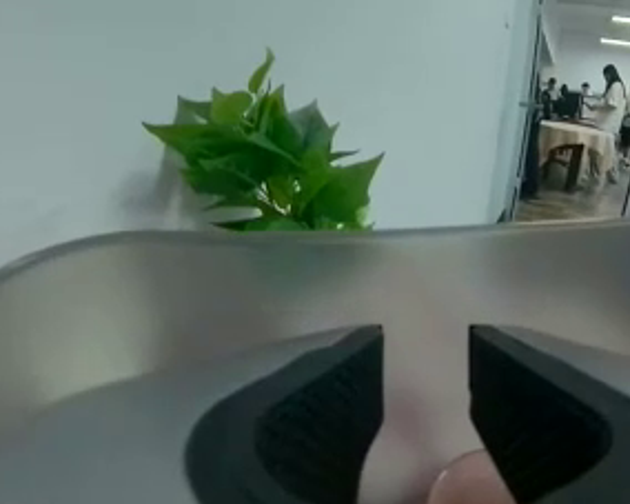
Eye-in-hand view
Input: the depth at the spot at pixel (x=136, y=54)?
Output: 27.1 cm
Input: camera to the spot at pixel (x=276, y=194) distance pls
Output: 32.3 cm
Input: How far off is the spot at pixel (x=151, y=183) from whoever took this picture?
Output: 33.3 cm
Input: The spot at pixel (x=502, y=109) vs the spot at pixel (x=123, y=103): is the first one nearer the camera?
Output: No
